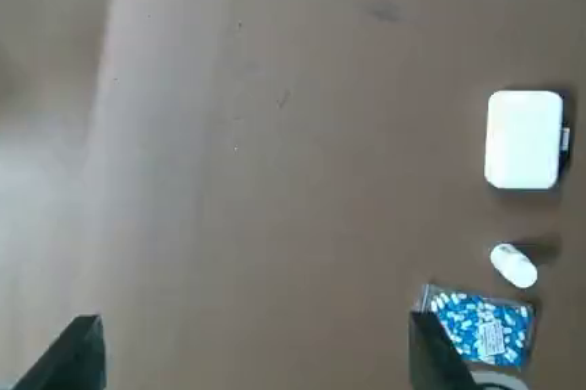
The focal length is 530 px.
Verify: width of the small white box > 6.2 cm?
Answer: Yep.
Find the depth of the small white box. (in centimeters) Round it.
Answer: 57
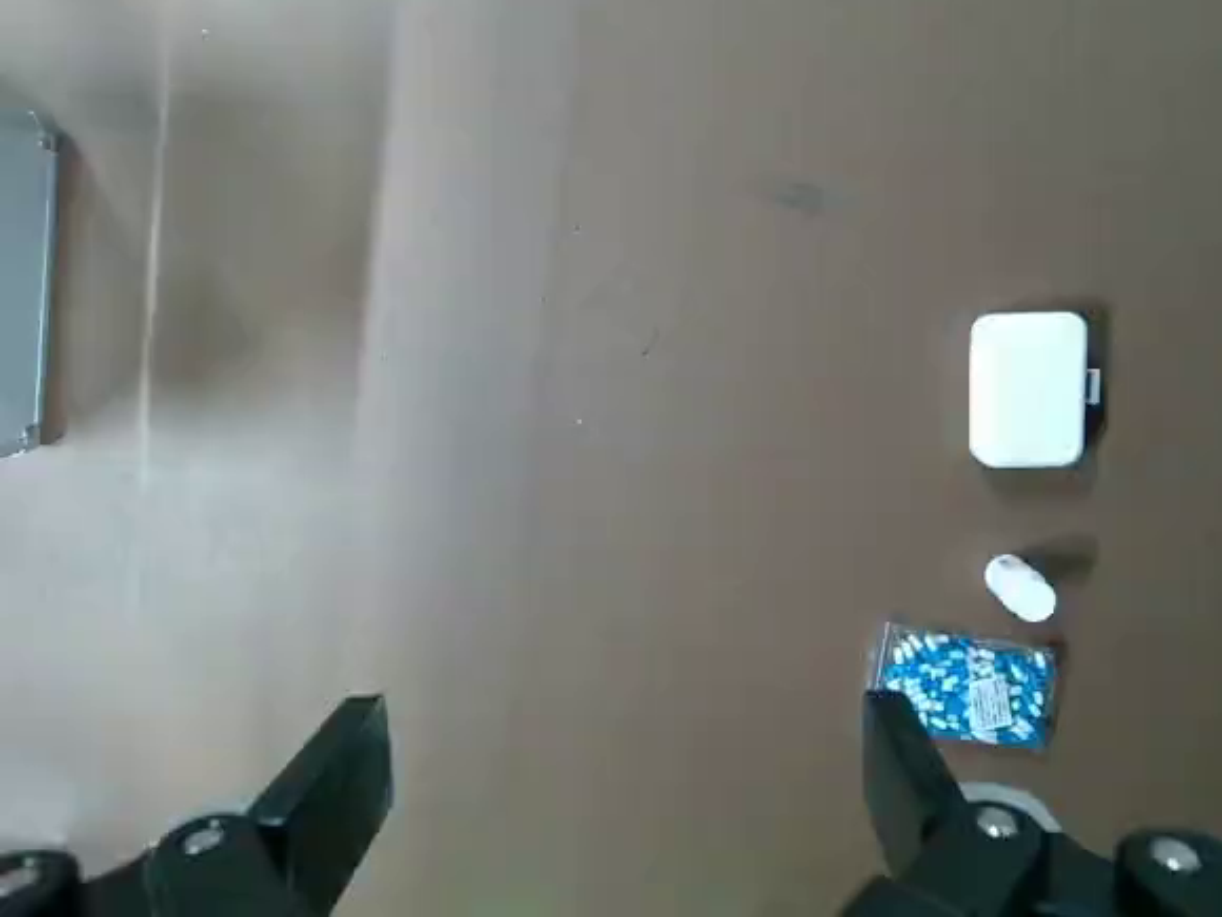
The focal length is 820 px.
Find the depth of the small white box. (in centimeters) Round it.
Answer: 56
